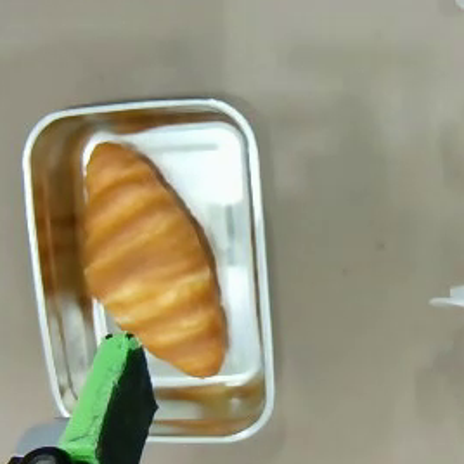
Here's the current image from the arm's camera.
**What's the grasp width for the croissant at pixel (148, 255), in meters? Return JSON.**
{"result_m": 0.071}

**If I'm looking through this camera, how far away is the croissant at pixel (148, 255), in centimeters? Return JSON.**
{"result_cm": 32.7}

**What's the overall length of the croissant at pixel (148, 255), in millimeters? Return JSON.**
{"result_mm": 123}

